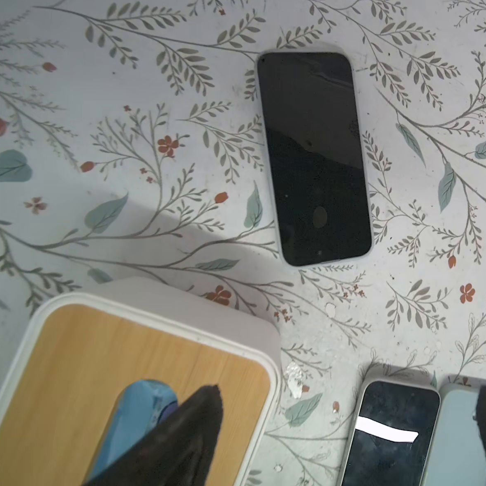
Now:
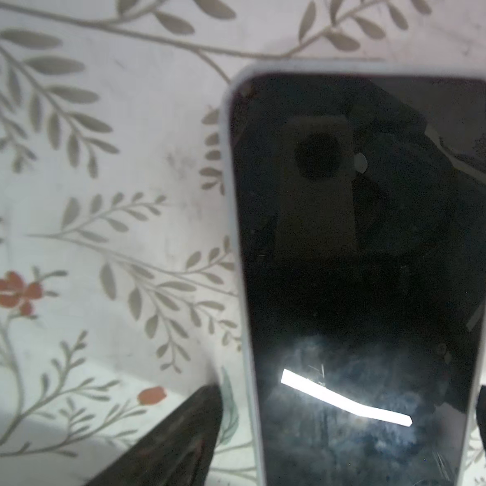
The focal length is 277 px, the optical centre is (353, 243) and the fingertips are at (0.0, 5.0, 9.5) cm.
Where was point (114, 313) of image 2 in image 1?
[208, 153]
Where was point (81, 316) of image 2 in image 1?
[193, 155]
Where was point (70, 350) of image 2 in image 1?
[186, 173]
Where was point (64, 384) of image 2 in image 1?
[181, 192]
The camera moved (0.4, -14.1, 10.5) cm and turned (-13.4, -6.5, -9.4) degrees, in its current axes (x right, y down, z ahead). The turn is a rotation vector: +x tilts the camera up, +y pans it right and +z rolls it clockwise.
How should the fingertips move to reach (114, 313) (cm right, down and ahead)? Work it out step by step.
Match in image 1: (208, 153)
Lens distortion: small
Corrected for the turn = (208, 153) rotated by (13.4, 6.5, 9.4) degrees = (254, 59)
Parallax in y = 59 - 313 = -254 px
Pixels from centre = 59 - 243 = -184 px
Depth = (focal length · move down - pixels from centre · move ahead) / parallax = (277 · (-14.1) - (-184) · 10.5) / (-254) = (-3905.7 - (-1932)) / (-254) = -1973.7 / (-254) = 7.8 cm
Right of the camera ≈ -6.7 cm
Down from the camera ≈ 1.8 cm
From the fingertips = (right, down, depth) - fingertips = (-6.7, 1.8, 7.8) - (0.0, 5.0, 9.5) = (-6.7, -3.2, -1.7) cm
Between the fingers? no
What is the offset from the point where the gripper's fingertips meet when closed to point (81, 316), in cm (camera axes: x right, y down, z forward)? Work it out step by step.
Match in image 1: (193, 155)
Lens distortion: small
Corrected for the turn = (193, 155) rotated by (13.4, 6.5, 9.4) degrees = (239, 59)
Parallax in y = 59 - 316 = -257 px
Pixels from centre = 59 - 243 = -184 px
Depth = (focal length · move down - pixels from centre · move ahead) / parallax = (277 · (-14.1) - (-184) · 10.5) / (-257) = (-3905.7 - (-1932)) / (-257) = -1973.7 / (-257) = 7.7 cm
Right of the camera = (x - centre x) · depth / focal length = (81 - 353) · 7.7 / 277 = -7.6 cm
Down from the camera = (y - centre y) · depth / focal length = (316 - 243) · 7.7 / 277 = 2.0 cm
From the fingertips = (right, down, depth) - fingertips = (-7.6, 2.0, 7.7) - (0.0, 5.0, 9.5) = (-7.6, -3.0, -1.8) cm
Between the fingers? no
